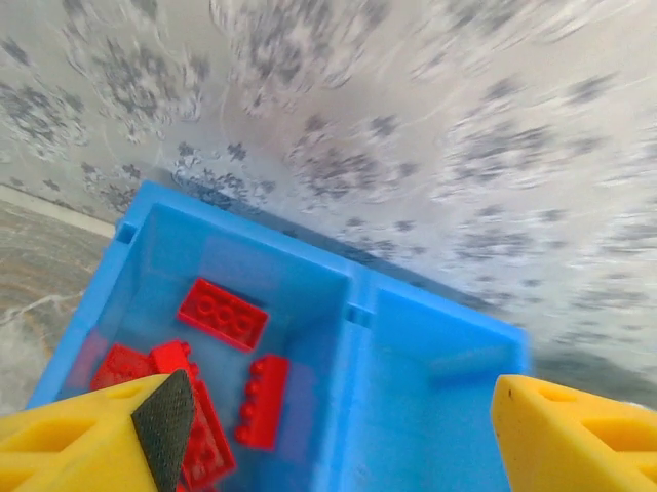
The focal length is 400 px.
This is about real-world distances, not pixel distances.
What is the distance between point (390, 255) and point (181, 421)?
9.11 inches

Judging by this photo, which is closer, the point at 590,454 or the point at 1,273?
the point at 590,454

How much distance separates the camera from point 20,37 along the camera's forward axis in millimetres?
191

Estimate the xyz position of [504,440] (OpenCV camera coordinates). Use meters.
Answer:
(0.037, 0.042, 0.087)

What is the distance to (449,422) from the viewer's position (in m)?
0.35

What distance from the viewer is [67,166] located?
0.28m

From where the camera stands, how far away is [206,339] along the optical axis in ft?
1.04

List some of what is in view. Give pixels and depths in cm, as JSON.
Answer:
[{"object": "wallpaper", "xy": [411, 123], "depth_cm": 19.5}]

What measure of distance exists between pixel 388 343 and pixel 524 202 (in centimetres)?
18.7

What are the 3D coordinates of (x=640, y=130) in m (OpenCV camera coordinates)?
(0.136, -0.051, 0.176)

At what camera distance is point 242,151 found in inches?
9.15

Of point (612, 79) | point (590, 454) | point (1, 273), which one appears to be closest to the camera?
point (590, 454)

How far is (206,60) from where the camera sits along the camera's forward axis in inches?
7.25

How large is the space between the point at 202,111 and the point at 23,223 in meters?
0.19

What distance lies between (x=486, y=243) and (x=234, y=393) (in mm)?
216

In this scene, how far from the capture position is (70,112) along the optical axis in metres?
0.23

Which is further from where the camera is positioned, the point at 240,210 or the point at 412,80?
the point at 240,210

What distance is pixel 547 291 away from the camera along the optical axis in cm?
31.0
